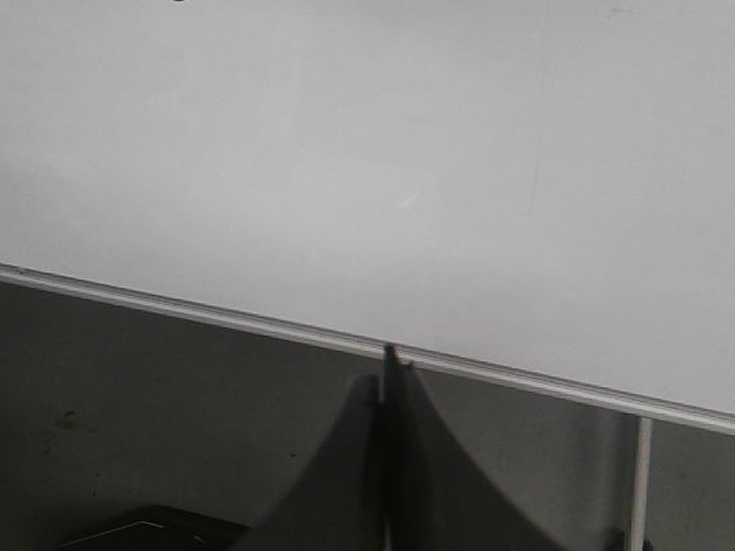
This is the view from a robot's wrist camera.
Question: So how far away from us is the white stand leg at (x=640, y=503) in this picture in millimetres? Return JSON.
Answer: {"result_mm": 921}

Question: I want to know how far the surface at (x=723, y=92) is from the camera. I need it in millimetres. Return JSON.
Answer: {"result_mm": 314}

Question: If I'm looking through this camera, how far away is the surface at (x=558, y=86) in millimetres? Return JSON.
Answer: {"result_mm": 330}

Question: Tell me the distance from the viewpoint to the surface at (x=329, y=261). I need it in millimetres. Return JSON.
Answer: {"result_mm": 436}

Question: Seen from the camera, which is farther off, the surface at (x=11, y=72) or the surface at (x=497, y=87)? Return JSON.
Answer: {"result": "surface at (x=11, y=72)"}

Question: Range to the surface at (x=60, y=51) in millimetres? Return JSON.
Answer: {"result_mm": 382}

